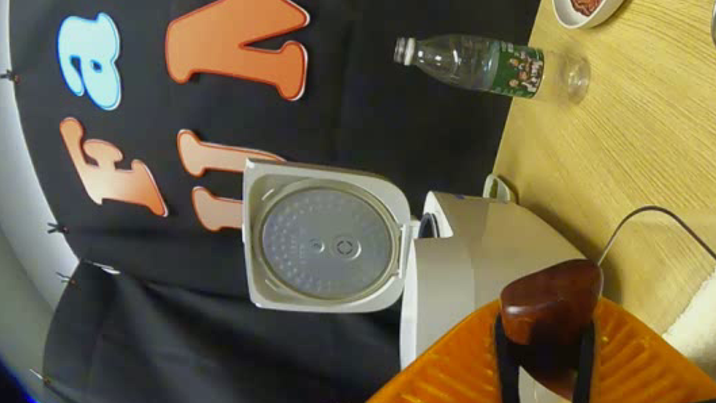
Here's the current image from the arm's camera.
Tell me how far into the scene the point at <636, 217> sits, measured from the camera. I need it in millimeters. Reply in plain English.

In this image, the depth of the point at <636, 217> is roughly 316 mm.

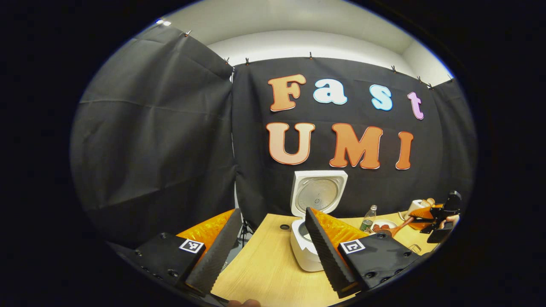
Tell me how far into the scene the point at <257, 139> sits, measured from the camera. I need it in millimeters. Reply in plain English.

In this image, the depth of the point at <257, 139> is roughly 1008 mm.

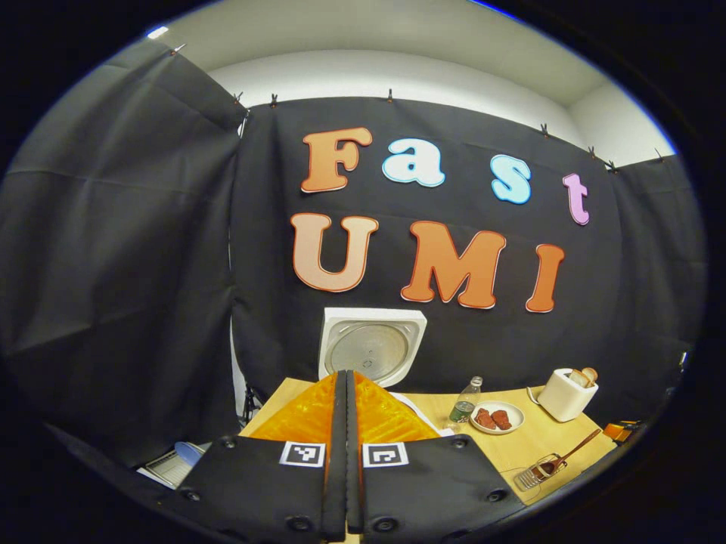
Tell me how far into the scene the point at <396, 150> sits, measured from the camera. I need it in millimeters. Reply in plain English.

In this image, the depth of the point at <396, 150> is roughly 824 mm.

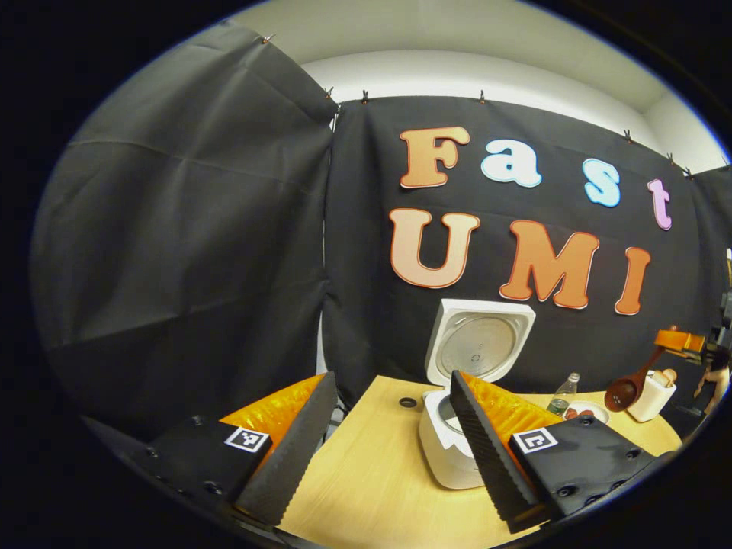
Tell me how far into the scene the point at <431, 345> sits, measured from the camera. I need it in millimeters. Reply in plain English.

In this image, the depth of the point at <431, 345> is roughly 484 mm.

